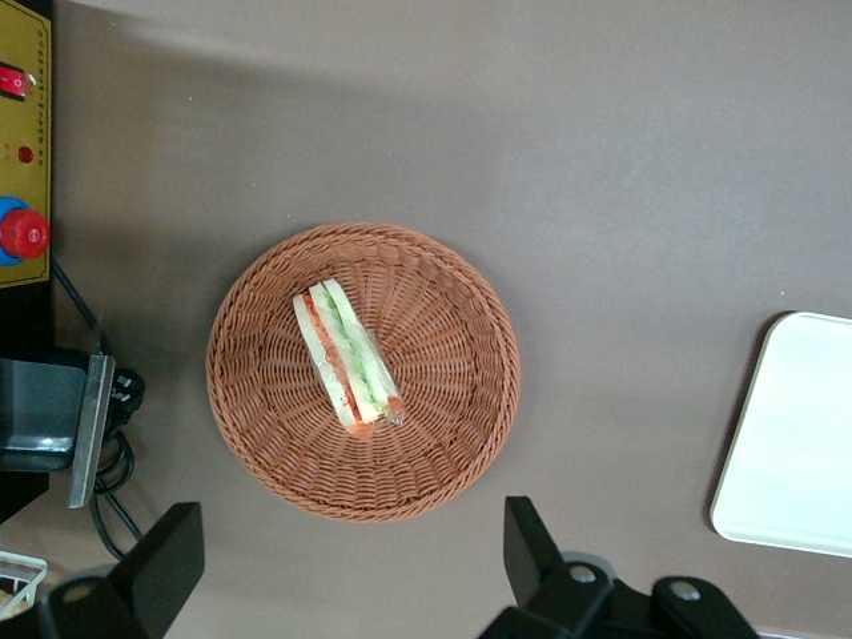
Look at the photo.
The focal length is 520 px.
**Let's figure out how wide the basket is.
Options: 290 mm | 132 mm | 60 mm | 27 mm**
290 mm

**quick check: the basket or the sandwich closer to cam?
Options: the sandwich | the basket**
the sandwich

